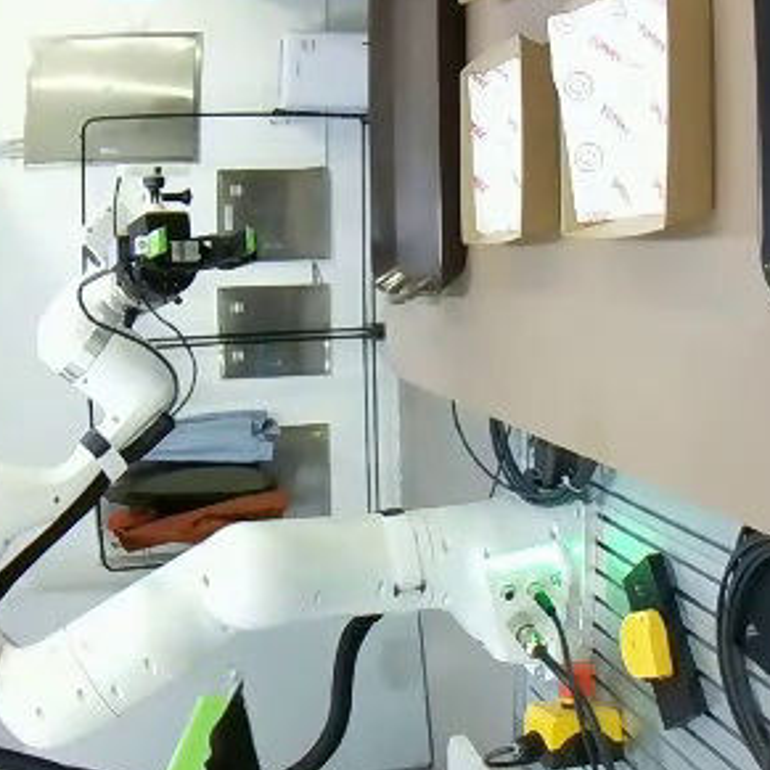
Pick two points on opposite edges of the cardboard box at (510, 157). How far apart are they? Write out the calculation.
Real size ≈ 15.0 cm
Edge pixels: (510, 41), (510, 242)
Size in the image = 242 - 41 = 201 px
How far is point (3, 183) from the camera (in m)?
3.861
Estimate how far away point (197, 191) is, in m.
4.155
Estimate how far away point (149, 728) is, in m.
4.416
